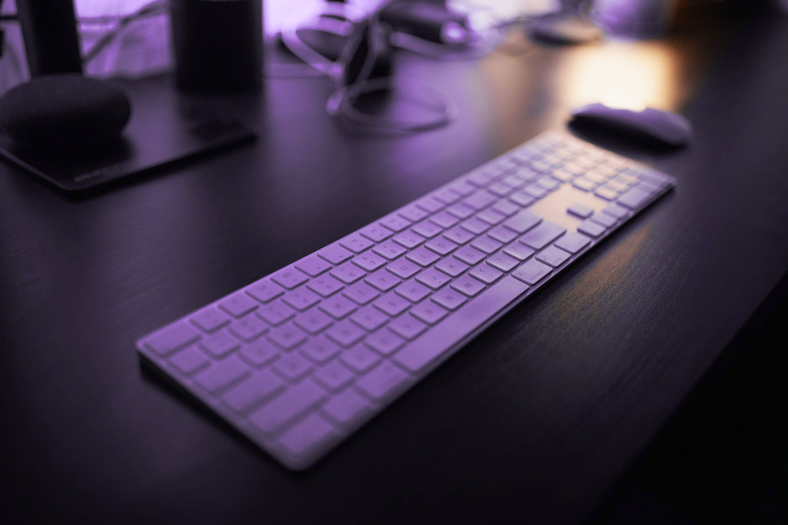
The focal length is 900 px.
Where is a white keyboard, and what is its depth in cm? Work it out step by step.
Location: (397, 297)
Edges: (204, 403), (645, 167)
Apparent size = √((645 − 204)² + (403 − 167)²) = 500 px
Actual size ≈ 29.1 cm
Distance = focal length × actual size / apparent size = 900 × 29.1 / 500 = 52.4 cm
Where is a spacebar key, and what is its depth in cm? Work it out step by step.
Location: (459, 324)
Edges: (400, 363), (524, 283)
Apparent size = √((524 − 400)² + (363 − 283)²) = 148 px
Actual size ≈ 8.4 cm
Distance = focal length × actual size / apparent size = 900 × 8.4 / 148 = 51.1 cm
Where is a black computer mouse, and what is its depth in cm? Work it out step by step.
Location: (639, 123)
Edges: (574, 110), (691, 132)
Apparent size = √((691 − 574)² + (132 − 110)²) = 119 px
Actual size ≈ 9.9 cm
Distance = focal length × actual size / apparent size = 900 × 9.9 / 119 = 74.9 cm
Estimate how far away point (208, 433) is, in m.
0.47
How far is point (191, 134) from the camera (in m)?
0.69
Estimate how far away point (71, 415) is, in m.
0.47
